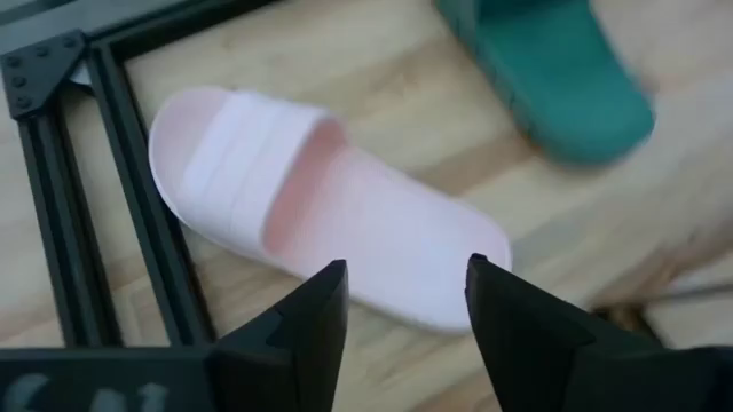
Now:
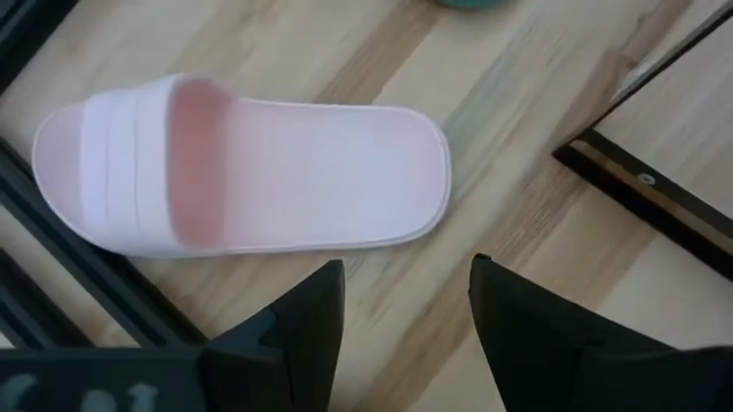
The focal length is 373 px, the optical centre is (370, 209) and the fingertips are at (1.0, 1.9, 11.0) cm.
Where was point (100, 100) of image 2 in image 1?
[246, 98]
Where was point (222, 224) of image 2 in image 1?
[293, 242]
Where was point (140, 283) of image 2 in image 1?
[185, 257]
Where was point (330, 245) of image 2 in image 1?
[364, 296]
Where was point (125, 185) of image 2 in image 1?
[235, 177]
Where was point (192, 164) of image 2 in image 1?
[297, 183]
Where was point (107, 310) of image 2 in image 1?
[147, 268]
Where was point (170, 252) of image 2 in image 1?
[239, 246]
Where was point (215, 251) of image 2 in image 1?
[277, 262]
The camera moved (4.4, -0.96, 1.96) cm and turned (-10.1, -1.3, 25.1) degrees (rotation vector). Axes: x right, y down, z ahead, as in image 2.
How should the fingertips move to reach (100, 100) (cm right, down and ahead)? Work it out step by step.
Match in image 1: (246, 98)
Lens distortion: small
Without the rotation = (246, 98) rotated by (10.1, 1.3, -25.1) degrees = (197, 92)
Disparity in x = 197 - 100 = 97 px
Pixels from centre = 197 - 370 = -173 px
Depth = (focal length * move right - pixels from centre * move ahead) / disparity = (373 * 4.4 - (-173) * 1.96) / 97 = (1641.2 - (-339.08)) / 97 = 1980.28 / 97 = 20.4 cm
Right of the camera ~ -15.0 cm
Down from the camera ~ -6.1 cm
From the fingertips = (right, down, depth) - fingertips = (-15.0, -6.1, 20.4) - (1.0, 1.9, 11.0) = (-16.0, -8.0, 9.4) cm
Between the fingers? no
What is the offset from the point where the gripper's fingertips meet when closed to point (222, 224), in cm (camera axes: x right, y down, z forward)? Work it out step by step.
Match in image 1: (293, 242)
Lens distortion: small
Without the rotation = (293, 242) rotated by (10.1, 1.3, -25.1) degrees = (309, 206)
Disparity in x = 309 - 222 = 87 px
Pixels from centre = 309 - 370 = -61 px
Depth = (focal length * move right - pixels from centre * move ahead) / disparity = (373 * 4.4 - (-61) * 1.96) / 87 = (1641.2 - (-119.56)) / 87 = 1760.76 / 87 = 20.2 cm
Right of the camera = (x - centre x) * depth / focal length = (222 - 370) * 20.2 / 373 = -8.0 cm
Down from the camera = (y - centre y) * depth / focal length = (224 - 209) * 20.2 / 373 = 0.8 cm
From the fingertips = (right, down, depth) - fingertips = (-8.0, 0.8, 20.2) - (1.0, 1.9, 11.0) = (-9.0, -1.1, 9.2) cm
Between the fingers? no
